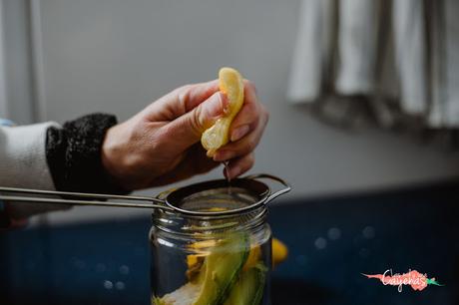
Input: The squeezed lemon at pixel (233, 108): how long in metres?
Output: about 0.067 m
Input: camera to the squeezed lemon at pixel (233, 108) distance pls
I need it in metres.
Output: about 0.582 m
